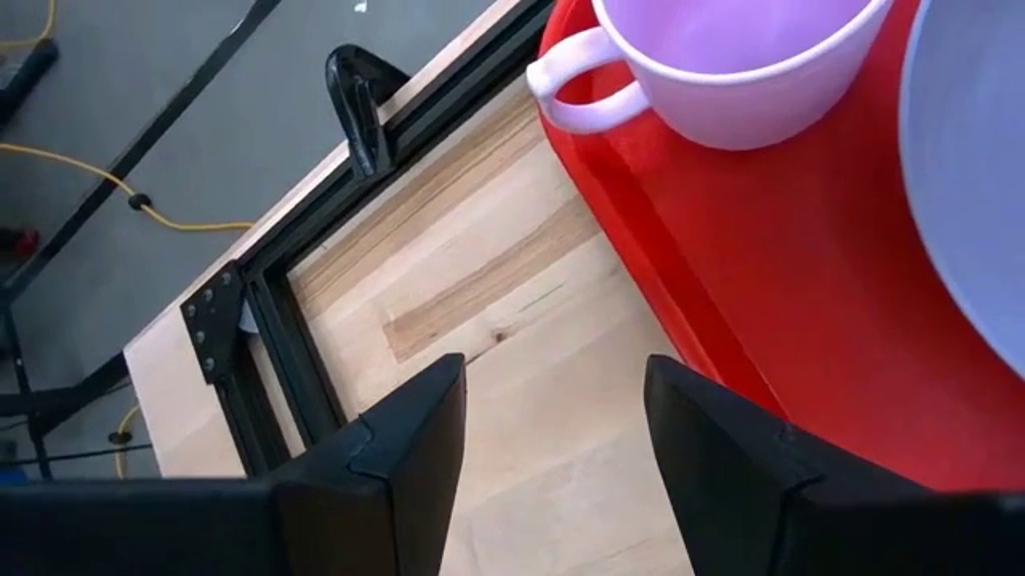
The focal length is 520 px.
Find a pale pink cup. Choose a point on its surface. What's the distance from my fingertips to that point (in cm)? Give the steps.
Where the fingertips would meet: at (563, 384), depth ~ 11.0 cm
Pale pink cup: at (785, 71), depth ~ 13.7 cm
Forward = object depth - fingertip depth = 13.7 - 11.0 = 2.7 cm
Right of the fingertips ~ 6.2 cm
Down from the fingertips ~ -7.8 cm
Total distance = sqrt(forward**2 + right**2 + down**2) = sqrt(2.7**2 + 6.2**2 + (-7.8)**2) = 10.3 cm
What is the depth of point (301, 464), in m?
0.063
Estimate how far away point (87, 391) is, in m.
1.968
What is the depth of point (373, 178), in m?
0.287
